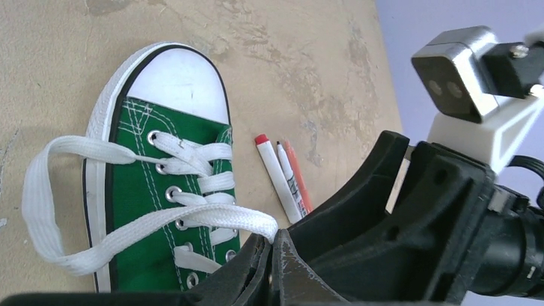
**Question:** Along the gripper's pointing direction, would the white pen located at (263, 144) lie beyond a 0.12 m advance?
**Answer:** Yes.

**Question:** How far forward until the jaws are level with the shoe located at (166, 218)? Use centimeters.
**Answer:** 0.5 cm.

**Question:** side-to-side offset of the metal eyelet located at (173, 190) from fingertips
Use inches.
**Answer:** 2.3 in left.

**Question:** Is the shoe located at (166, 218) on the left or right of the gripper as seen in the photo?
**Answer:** Left.

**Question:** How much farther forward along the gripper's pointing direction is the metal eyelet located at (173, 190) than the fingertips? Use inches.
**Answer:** 1.5 in.

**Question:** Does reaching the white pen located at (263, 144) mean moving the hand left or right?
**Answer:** Left.

